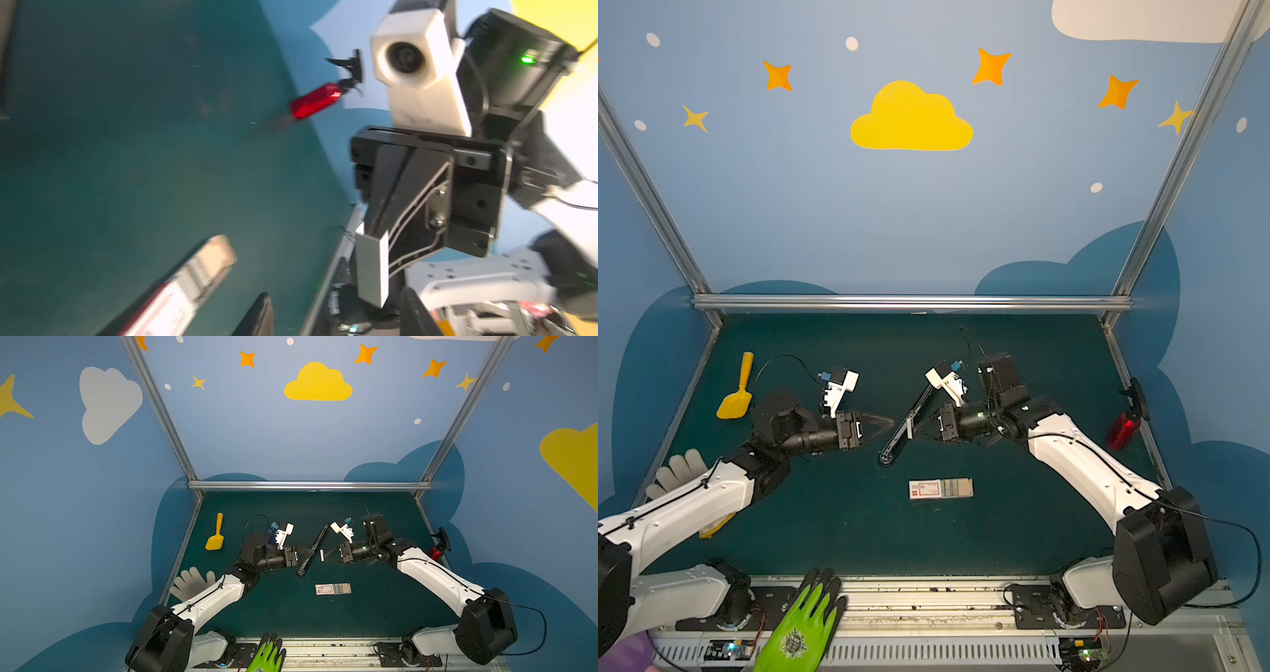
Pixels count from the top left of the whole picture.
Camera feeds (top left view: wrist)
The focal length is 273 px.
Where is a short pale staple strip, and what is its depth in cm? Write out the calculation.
Pixel: (369, 267)
Edge pixels: (372, 236), (372, 304)
Size in pixels = 304 - 236 = 68 px
Real size ~ 2.9 cm
Depth = focal length * real size / size in pixels = 273 * 2.9 / 68 = 11.6 cm
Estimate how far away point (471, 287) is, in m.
0.388
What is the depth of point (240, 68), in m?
0.469
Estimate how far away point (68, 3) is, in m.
0.258
